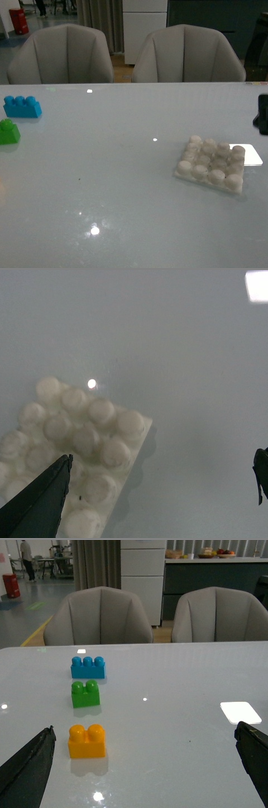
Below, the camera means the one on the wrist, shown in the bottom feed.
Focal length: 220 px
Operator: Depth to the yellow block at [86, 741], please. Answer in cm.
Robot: 37.2 centimeters.
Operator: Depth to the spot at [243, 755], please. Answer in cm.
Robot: 9.7 centimeters.
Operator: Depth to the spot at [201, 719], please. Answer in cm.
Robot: 49.4 centimeters.
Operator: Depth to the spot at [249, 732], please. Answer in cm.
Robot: 9.3 centimeters.
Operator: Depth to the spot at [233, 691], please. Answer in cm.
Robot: 59.3 centimeters.
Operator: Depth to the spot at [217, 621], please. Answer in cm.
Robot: 106.8 centimeters.
